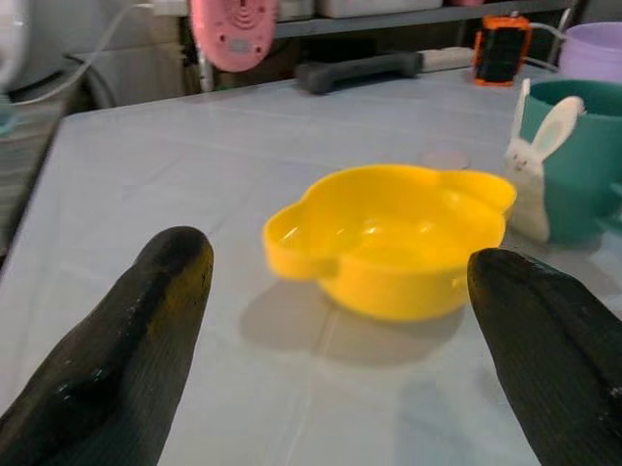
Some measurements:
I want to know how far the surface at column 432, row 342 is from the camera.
20.7 centimeters
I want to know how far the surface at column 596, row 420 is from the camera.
5.9 centimeters
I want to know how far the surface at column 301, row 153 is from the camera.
41.3 centimeters
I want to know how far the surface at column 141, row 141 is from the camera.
47.0 centimeters
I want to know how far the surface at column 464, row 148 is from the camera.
40.2 centimeters
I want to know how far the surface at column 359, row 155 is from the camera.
40.3 centimeters
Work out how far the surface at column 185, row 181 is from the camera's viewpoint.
37.6 centimeters
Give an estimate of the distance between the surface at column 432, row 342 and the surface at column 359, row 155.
23.9 centimeters
